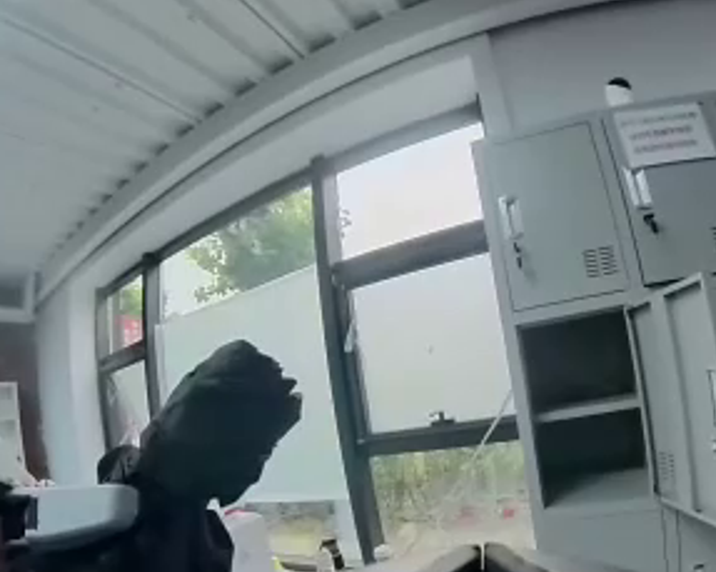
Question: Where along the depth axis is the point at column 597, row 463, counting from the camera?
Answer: 84.8 centimeters

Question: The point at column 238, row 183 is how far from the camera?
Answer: 227.3 centimeters

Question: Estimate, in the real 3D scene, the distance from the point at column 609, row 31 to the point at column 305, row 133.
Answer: 141.4 centimeters

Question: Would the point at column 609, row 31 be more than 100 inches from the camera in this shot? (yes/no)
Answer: no

